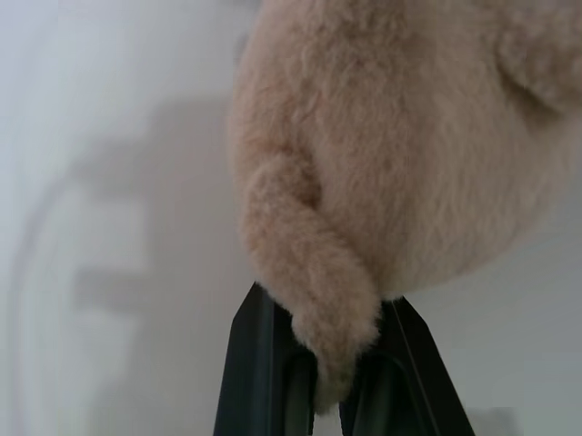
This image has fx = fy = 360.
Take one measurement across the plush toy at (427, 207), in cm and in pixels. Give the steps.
Real size ≈ 5.8 cm
Edge pixels: (241, 207), (546, 207)
Size in pixels = 546 − 241 = 305 px
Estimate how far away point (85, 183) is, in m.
0.142
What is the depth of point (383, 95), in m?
0.060
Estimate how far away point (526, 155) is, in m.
0.063
